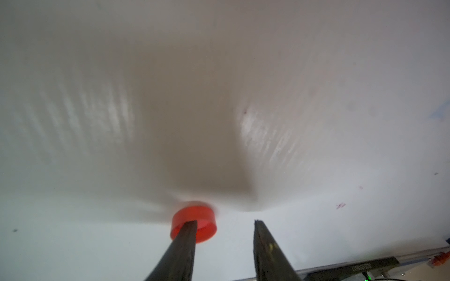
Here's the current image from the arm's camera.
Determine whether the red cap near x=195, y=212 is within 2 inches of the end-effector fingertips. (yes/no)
yes
